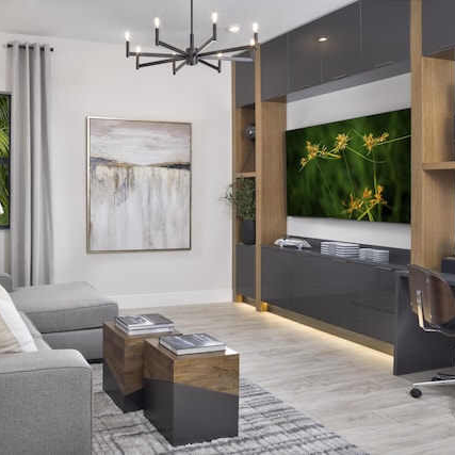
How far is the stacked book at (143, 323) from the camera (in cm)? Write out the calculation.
Edges: (116, 326), (172, 321)
Actual size: about 32.3 cm
Apparent size = sqrt((172 - 116)^2 + (326 - 321)^2) = 56 px
Focal length: about 600 px
Distance from the camera = focal length * actual size / apparent size = 600 * 32.3 / 56 = 346.1 cm
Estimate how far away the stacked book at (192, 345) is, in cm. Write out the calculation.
Edges: (163, 346), (222, 341)
Actual size: about 29.3 cm
Apparent size = sqrt((222 - 163)^2 + (346 - 341)^2) = 59 px
Distance from the camera = focal length * actual size / apparent size = 600 * 29.3 / 59 = 298.0 cm
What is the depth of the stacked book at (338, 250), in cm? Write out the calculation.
Edges: (320, 248), (359, 251)
Actual size: about 33.3 cm
Apparent size = sqrt((359 - 320)^2 + (251 - 248)^2) = 39 px
Distance from the camera = focal length * actual size / apparent size = 600 * 33.3 / 39 = 512.3 cm
